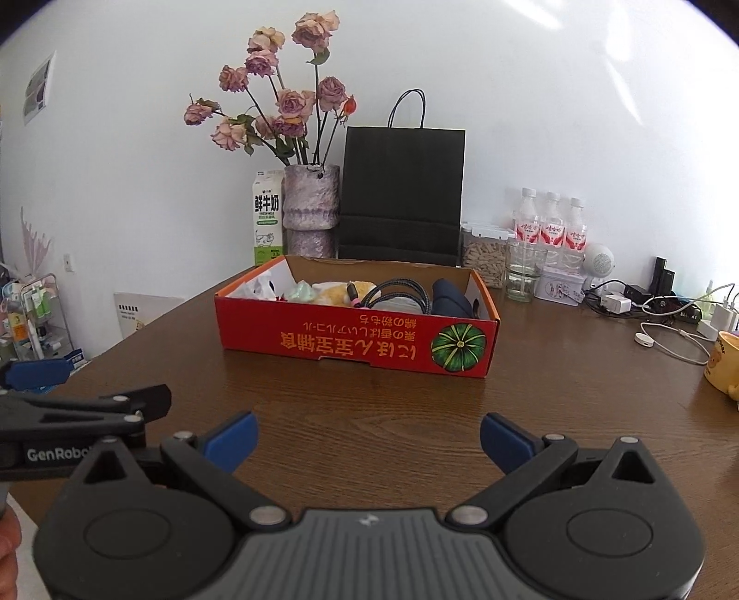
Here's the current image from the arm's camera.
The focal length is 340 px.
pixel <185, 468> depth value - 68 millimeters
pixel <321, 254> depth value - 776 millimeters
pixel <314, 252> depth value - 770 millimeters
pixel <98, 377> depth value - 334 millimeters
